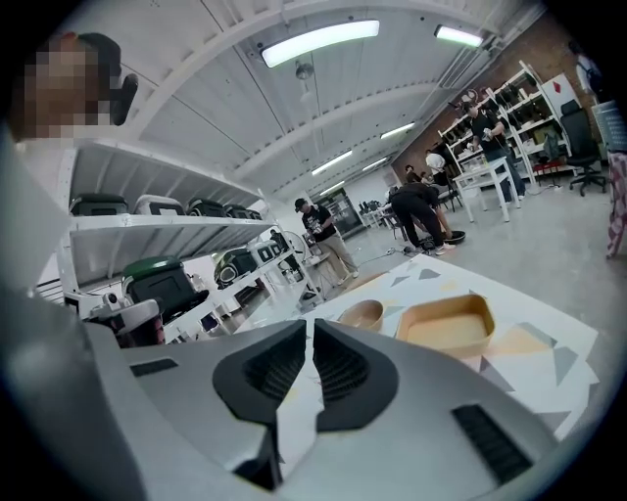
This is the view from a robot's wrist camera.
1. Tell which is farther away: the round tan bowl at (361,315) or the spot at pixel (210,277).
It would be the spot at pixel (210,277).
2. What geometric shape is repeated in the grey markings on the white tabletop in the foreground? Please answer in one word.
Triangles
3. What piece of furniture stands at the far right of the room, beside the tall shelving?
It is a black office chair on wheels.
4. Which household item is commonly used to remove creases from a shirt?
A clothes iron
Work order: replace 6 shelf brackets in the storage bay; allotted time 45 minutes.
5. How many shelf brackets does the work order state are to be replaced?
The work order states that 6 shelf brackets are to be replaced.
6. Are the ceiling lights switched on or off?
The ceiling lights are switched on.
